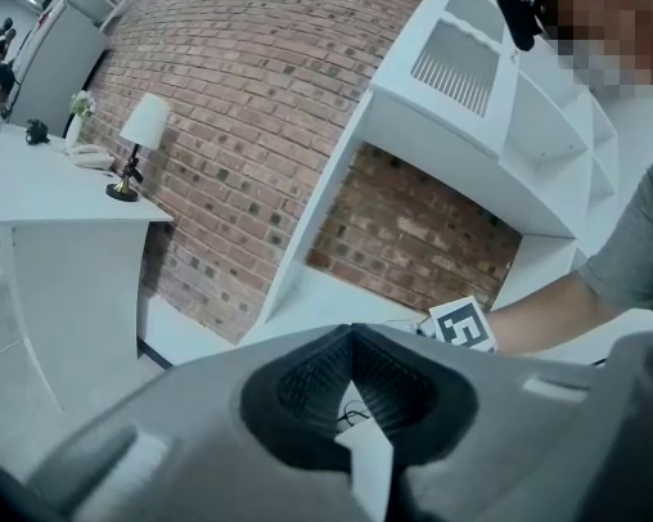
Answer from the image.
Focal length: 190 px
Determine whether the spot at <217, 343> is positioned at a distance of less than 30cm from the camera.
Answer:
no
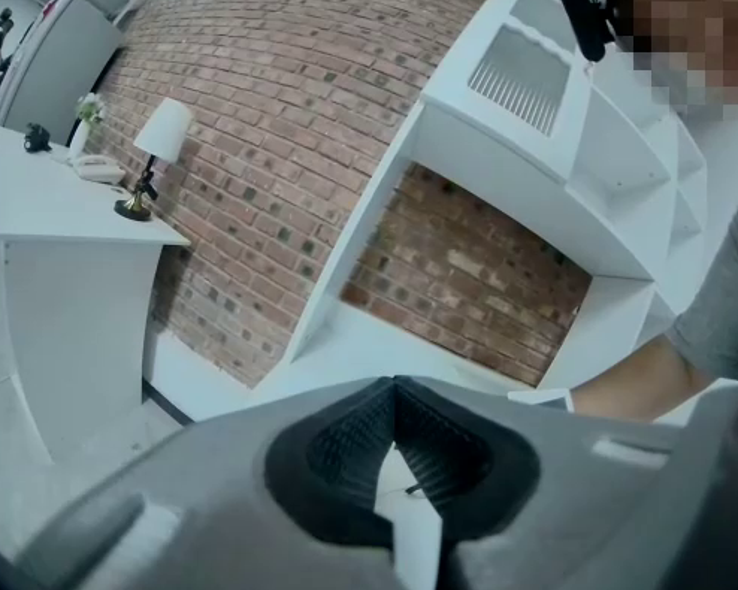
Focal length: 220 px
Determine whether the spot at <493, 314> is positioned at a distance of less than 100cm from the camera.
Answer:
yes
